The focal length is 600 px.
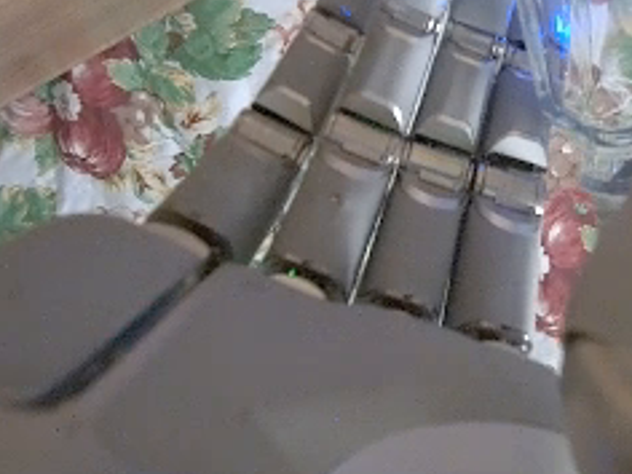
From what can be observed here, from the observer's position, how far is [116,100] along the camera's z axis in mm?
561

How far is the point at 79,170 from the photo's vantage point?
1.944 ft

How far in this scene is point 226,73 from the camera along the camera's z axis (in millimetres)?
525

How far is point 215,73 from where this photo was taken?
528mm

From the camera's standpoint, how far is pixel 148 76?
548mm

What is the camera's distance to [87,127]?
0.58 m

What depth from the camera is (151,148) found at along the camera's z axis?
0.57 metres

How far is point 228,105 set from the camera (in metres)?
0.53

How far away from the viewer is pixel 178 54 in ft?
1.75
